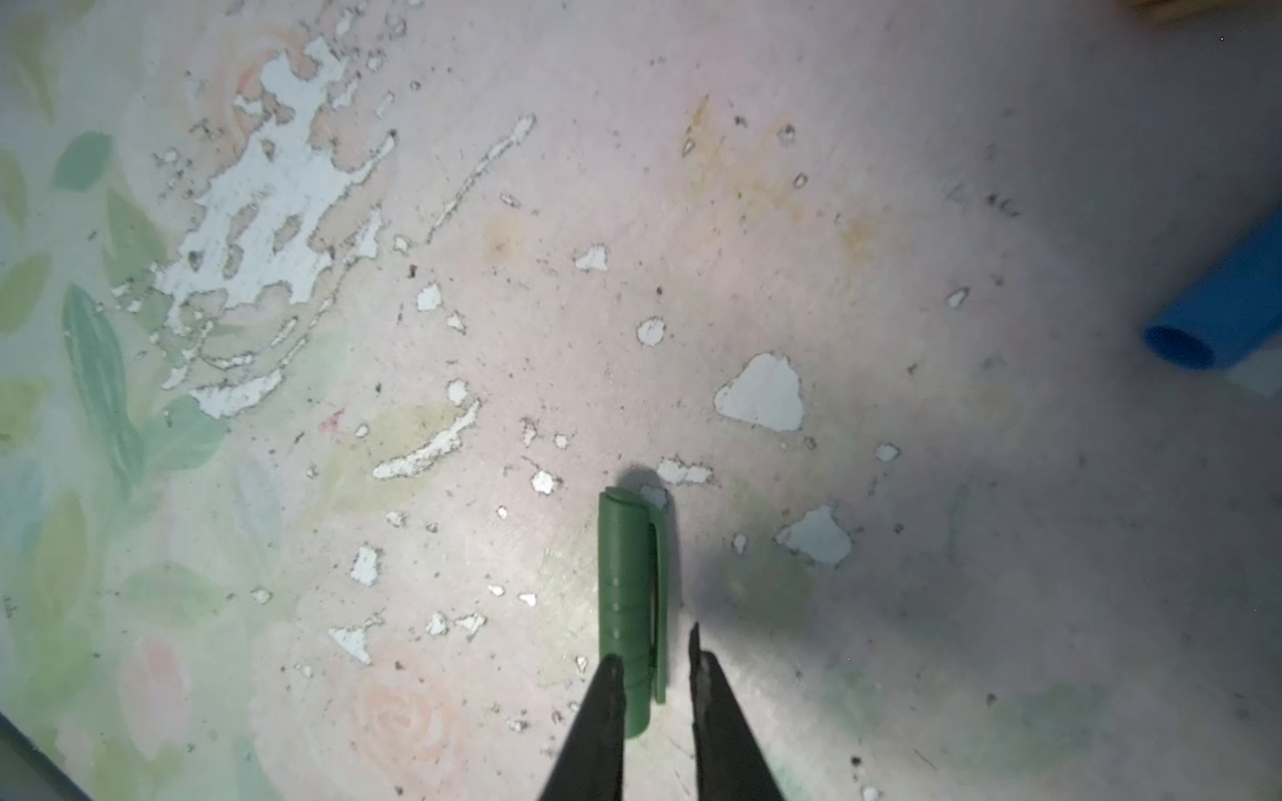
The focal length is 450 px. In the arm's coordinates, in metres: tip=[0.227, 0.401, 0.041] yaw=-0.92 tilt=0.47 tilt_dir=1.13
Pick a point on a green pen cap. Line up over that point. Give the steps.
Green pen cap: at (628, 597)
Where the gripper would land: (669, 618)
Offset right in the image ≈ -0.010 m
Offset up in the image ≈ 0.006 m
Image right, in the arm's axes = (cos(yaw), sin(yaw)) = (cos(-0.92), sin(-0.92)) = (0.606, -0.796)
Image up, in the arm's axes = (-sin(yaw), cos(yaw)) = (0.796, 0.606)
Move = offset right × image right + offset up × image up = -0.010 × (0.606, -0.796) + 0.006 × (0.796, 0.606) = (-0.001, 0.012) m
Target = tip + move = (0.227, 0.401) + (-0.001, 0.012) = (0.226, 0.413) m
Length of the move = √((-0.001)² + 0.012²) = 0.012 m
Already lined up (within 0.02 m)? 0.012 < 0.02, so yes
